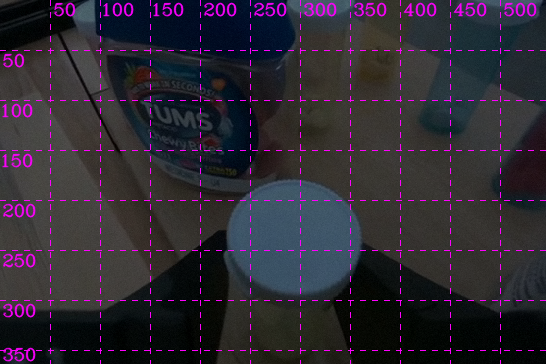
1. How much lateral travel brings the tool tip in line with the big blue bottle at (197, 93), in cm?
2.7 cm to the left
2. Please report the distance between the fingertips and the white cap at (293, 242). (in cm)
3.9 cm
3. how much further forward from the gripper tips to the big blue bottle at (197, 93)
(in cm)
1.6 cm
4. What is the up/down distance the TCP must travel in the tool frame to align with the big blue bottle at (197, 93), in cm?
4.7 cm up
